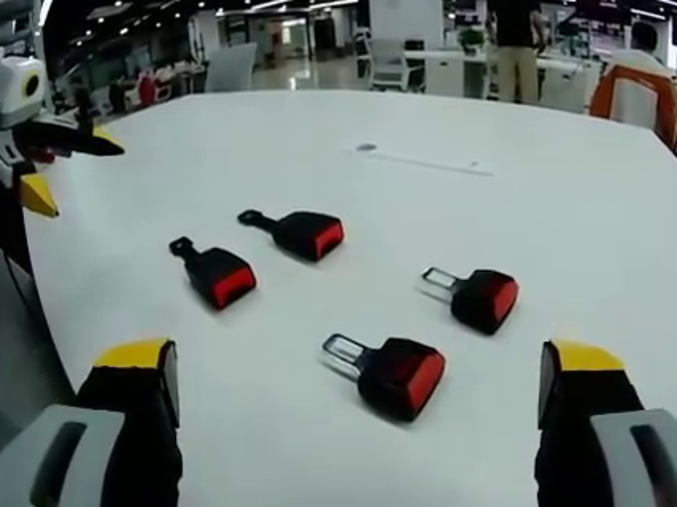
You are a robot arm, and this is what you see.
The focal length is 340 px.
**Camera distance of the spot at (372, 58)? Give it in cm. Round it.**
around 287 cm

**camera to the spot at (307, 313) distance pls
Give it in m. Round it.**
around 0.30 m

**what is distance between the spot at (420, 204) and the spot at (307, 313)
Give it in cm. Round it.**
around 23 cm

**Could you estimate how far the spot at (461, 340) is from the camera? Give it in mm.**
around 254 mm

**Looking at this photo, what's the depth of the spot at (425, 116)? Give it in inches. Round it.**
around 32 in

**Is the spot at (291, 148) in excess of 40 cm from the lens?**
yes

